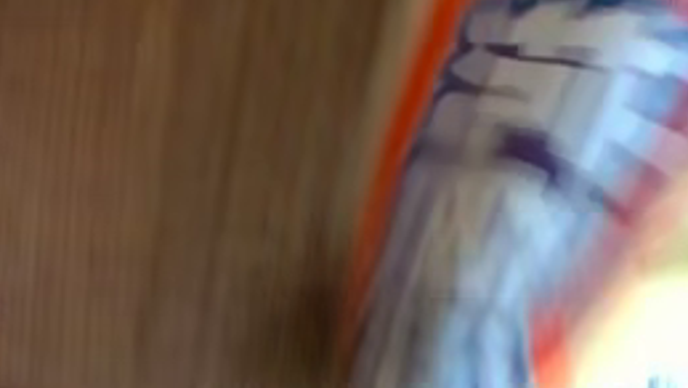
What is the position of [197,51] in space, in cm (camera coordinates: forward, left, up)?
(20.3, 3.3, 3.3)

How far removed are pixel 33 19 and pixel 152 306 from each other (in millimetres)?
75

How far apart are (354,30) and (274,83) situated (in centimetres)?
2.2

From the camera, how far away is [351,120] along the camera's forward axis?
19.4 centimetres

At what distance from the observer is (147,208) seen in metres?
0.205

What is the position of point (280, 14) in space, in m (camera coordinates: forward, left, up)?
(0.199, 0.014, 0.041)

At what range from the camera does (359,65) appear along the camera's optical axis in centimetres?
19.4

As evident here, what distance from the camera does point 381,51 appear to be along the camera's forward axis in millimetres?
193

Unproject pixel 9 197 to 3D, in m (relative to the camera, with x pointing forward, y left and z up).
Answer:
(0.213, 0.079, -0.001)

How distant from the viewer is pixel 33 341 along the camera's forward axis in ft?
0.690

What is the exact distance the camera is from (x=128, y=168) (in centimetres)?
20.6

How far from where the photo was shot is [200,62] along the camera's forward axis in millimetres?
203

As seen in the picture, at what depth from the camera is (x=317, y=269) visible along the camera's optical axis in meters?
0.194

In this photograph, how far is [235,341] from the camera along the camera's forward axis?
0.198 m
